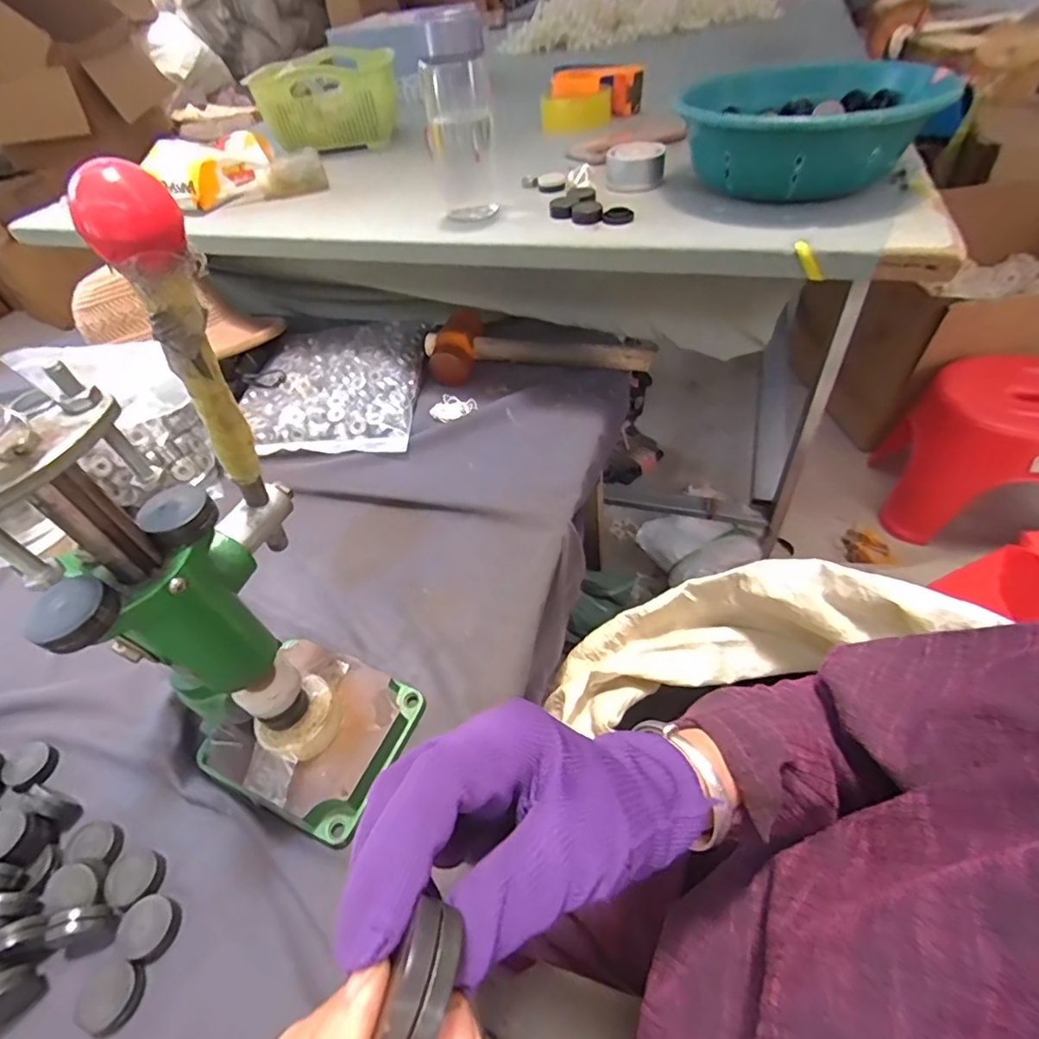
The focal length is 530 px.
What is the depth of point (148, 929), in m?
0.335
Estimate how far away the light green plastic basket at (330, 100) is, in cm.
89.6
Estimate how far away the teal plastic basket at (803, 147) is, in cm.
56.7
